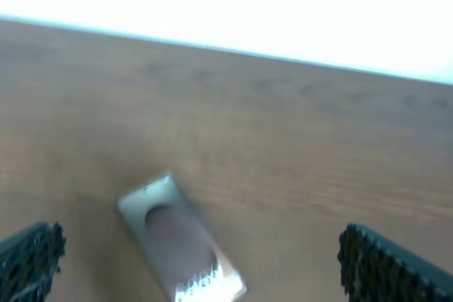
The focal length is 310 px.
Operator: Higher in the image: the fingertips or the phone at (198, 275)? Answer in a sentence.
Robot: In the image, the fingertips appear higher than the phone at (198, 275).
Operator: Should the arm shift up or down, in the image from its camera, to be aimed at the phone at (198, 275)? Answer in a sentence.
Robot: Pointing the TCP at the phone means moving it in the image down.
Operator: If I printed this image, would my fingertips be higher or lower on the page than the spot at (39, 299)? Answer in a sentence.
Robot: In the image, the fingertips appear higher than the spot at (39, 299).
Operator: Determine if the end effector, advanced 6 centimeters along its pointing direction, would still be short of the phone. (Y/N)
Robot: Y
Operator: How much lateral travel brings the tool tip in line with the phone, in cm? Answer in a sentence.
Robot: The left-right offset of the phone with respect to the end effector is 0.4 centimeters left.
